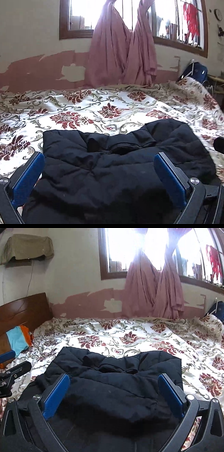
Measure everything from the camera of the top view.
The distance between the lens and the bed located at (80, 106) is 82.5 cm.
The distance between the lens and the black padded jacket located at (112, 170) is 28.4 cm.
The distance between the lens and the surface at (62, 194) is 21.0 cm.
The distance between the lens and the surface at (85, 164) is 31.0 cm.
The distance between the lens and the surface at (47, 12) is 81.4 cm.
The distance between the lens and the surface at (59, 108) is 80.8 cm.
